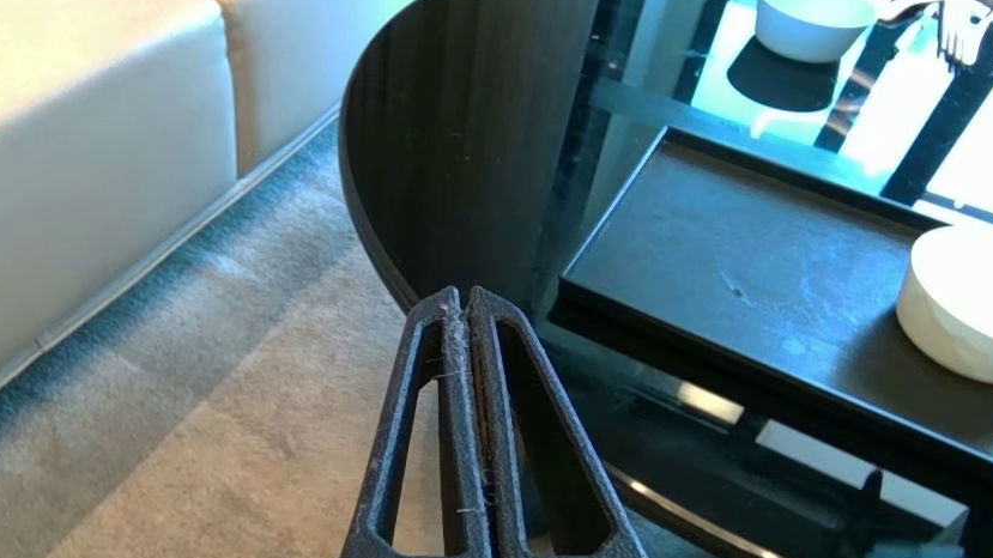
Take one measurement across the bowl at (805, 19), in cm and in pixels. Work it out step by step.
Actual size ≈ 10.3 cm
Edge pixels: (758, 8), (860, 32)
Apparent size = √((860 − 758)² + (32 − 8)²) = 105 px
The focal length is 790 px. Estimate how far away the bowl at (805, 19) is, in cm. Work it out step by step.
Distance from the camera = focal length × actual size ÷ apparent size = 790 × 10.3 ÷ 105 = 77.5 cm
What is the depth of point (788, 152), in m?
0.699
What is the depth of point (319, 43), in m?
1.160
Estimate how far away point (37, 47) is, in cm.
78.9
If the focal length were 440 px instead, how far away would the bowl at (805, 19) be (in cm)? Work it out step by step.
Distance from the camera = focal length × actual size ÷ apparent size = 440 × 10.3 ÷ 105 = 43.2 cm
